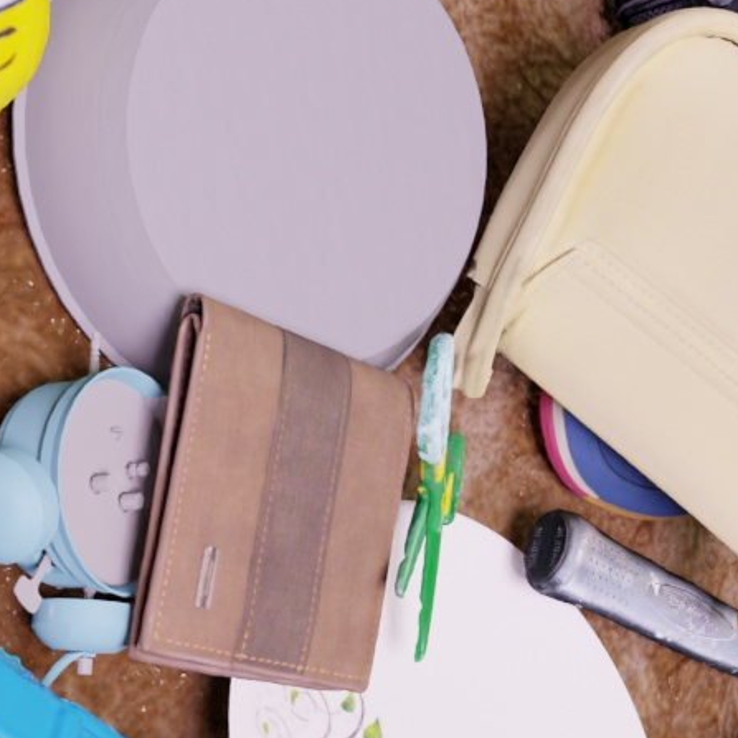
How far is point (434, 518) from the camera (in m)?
0.565
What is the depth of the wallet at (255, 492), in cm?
51.7
